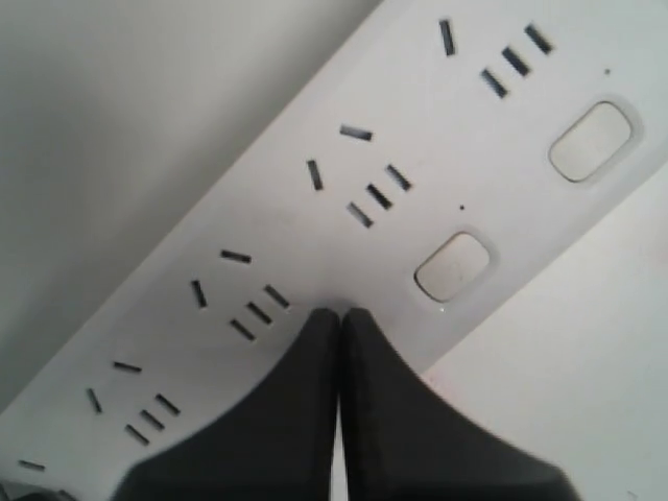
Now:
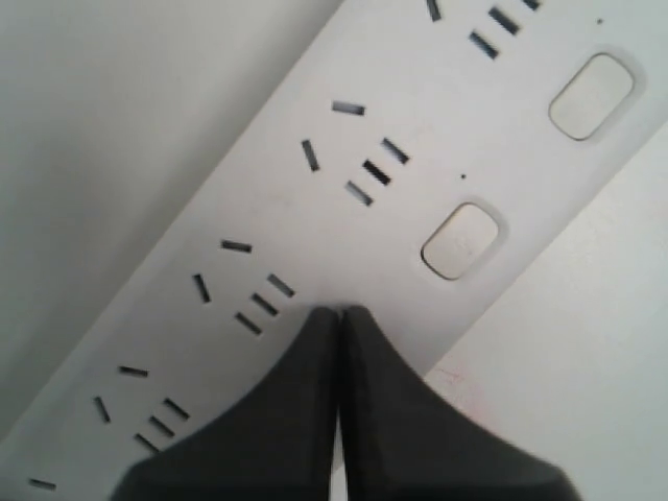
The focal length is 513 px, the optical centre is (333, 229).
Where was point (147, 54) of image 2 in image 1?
[209, 87]
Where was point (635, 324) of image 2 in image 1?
[597, 339]
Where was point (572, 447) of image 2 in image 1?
[538, 439]
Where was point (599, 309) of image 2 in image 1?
[569, 325]
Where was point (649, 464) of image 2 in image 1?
[601, 458]
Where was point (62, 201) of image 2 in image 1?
[123, 205]
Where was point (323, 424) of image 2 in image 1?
on the gripper
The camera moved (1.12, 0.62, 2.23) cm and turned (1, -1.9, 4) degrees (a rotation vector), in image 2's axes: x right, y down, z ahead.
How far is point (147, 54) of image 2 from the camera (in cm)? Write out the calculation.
Same point in image 1: (209, 87)
Lens distortion: small
With the camera's turn undone = (209, 87) rotated by (-1, 1.9, -4) degrees = (218, 106)
Parallax in x = 218 - 147 = 71 px
Pixels from centre = 218 - 333 = -115 px
Depth = (focal length × move right - pixels from centre × move ahead) / parallax = (513 × 1.12 - (-115) × 2.23) / 71 = (574.56 - (-256.45)) / 71 = 831.01 / 71 = 11.7 cm
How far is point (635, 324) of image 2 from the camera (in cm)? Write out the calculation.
Same point in image 1: (597, 339)
Lens distortion: small
With the camera's turn undone = (597, 339) rotated by (-1, 1.9, -4) degrees = (627, 331)
Parallax in x = 627 - 635 = -8 px, too small to triangulate
Depth ≈ 12.8 cm
